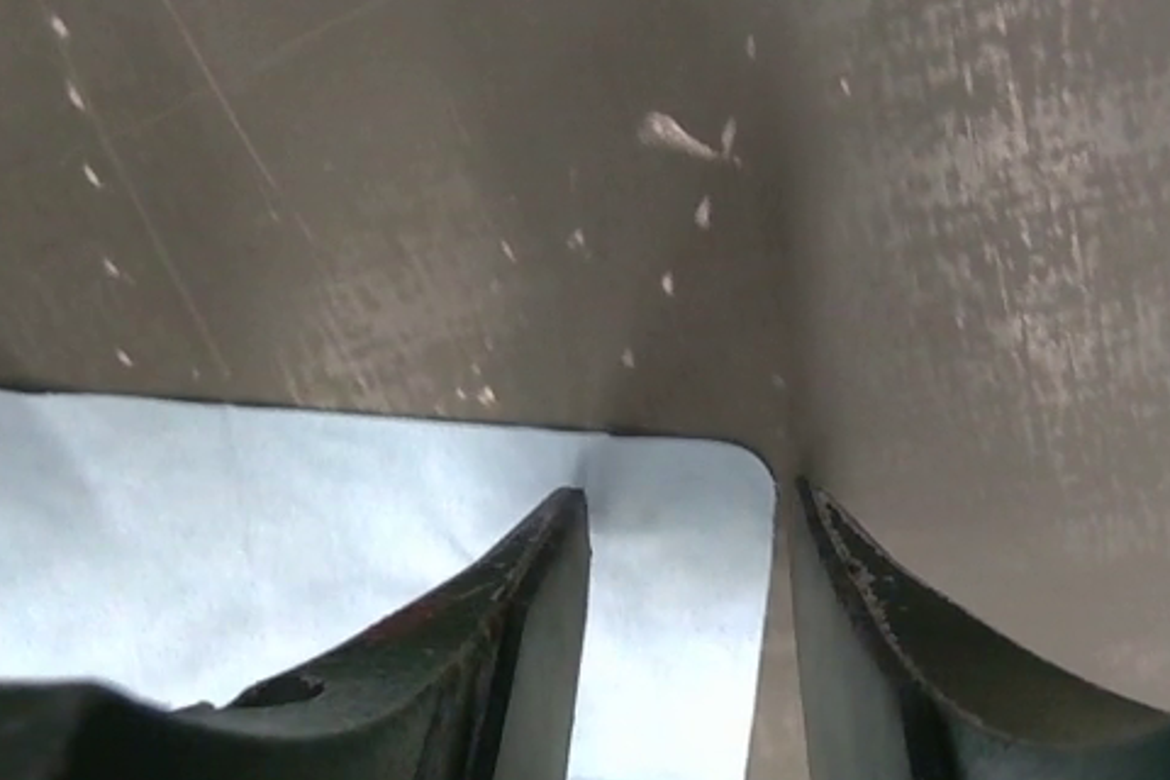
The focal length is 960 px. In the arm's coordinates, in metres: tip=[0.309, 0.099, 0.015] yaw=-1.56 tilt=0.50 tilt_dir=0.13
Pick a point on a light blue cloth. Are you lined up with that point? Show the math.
Light blue cloth: pixel (164, 549)
Spot straight below the gripper: (691, 497)
Gap right in the picture ≈ -0.089 m
Gap up in the picture ≈ -0.014 m
Picture right, in the arm's axes = (cos(yaw), sin(yaw)) = (cos(-1.56), sin(-1.56)) = (0.011, -1.000)
Picture up, in the arm's axes = (-sin(yaw), cos(yaw)) = (1.000, 0.011)
Move = gap right · picture right + gap up · picture up = -0.089 · (0.011, -1.000) + (-0.014) · (1.000, 0.011) = (-0.015, 0.089) m
Goal = tip + move = (0.309, 0.099) + (-0.015, 0.089) = (0.294, 0.188) m
Distance to move = √((-0.015)² + 0.089²) = 0.090 m
Lined up (within 0.02 m)? 0.090 ≥ 0.02, so no
